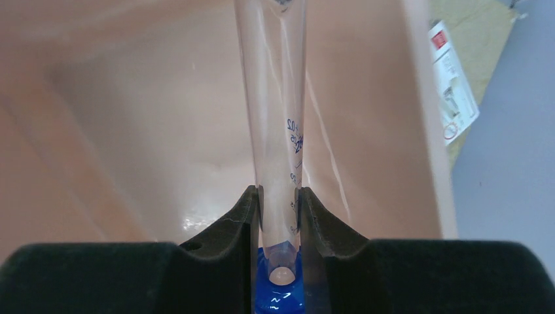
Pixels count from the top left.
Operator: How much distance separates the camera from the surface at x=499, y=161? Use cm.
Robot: That's 32.3 cm.
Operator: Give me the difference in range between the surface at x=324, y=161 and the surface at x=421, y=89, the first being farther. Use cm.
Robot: Roughly 12.5 cm farther from the camera.
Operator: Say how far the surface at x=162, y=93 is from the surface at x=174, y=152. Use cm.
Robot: I get 4.7 cm.
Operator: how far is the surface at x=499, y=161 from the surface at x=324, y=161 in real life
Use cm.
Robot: ~22.4 cm
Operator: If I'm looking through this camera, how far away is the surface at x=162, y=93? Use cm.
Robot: Looks like 21.9 cm.
